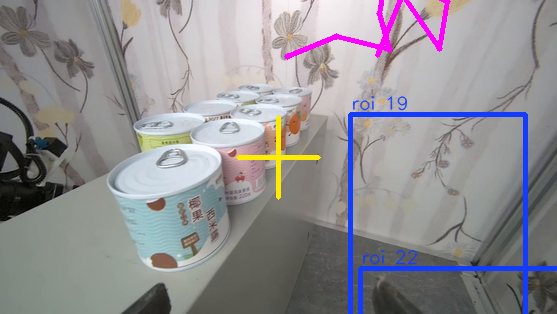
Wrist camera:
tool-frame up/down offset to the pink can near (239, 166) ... up 8 mm
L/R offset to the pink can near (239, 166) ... left 27 mm
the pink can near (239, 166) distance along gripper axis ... 117 mm
